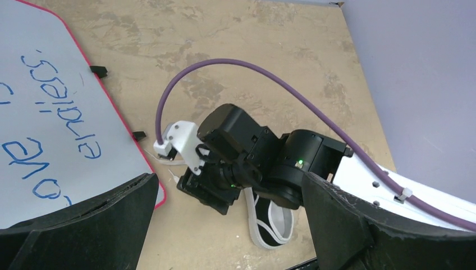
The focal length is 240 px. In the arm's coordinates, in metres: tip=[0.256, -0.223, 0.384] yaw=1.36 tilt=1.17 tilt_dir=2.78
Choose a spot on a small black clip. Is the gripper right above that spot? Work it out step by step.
Small black clip: at (100, 70)
Going straight down, the gripper lands at: (174, 204)
Error right in the image ~ -0.168 m
Error up in the image ~ 0.246 m
Image right, in the arm's axes = (cos(yaw), sin(yaw)) = (cos(1.36), sin(1.36)) = (0.209, 0.978)
Image up, in the arm's axes = (-sin(yaw), cos(yaw)) = (-0.978, 0.209)
Move = error right * image right + error up * image up = -0.168 * (0.209, 0.978) + 0.246 * (-0.978, 0.209) = (-0.276, -0.113) m
Target = tip + move = (0.256, -0.223) + (-0.276, -0.113) = (-0.020, -0.336) m
Distance to move = sqrt((-0.276)**2 + (-0.113)**2) = 0.298 m
Lined up (within 0.02 m)? 0.298 >= 0.02, so no
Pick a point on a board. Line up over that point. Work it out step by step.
Board: at (72, 154)
Going straight down, the gripper lands at: (174, 204)
Error right in the image ~ -0.157 m
Error up in the image ~ 0.058 m
Image right, in the arm's axes = (cos(yaw), sin(yaw)) = (cos(1.36), sin(1.36)) = (0.209, 0.978)
Image up, in the arm's axes = (-sin(yaw), cos(yaw)) = (-0.978, 0.209)
Move = error right * image right + error up * image up = -0.157 * (0.209, 0.978) + 0.058 * (-0.978, 0.209) = (-0.090, -0.141) m
Target = tip + move = (0.256, -0.223) + (-0.090, -0.141) = (0.166, -0.364) m
Distance to move = sqrt((-0.090)**2 + (-0.141)**2) = 0.167 m
Lined up before the move (within 0.02 m)? 0.167 >= 0.02, so no
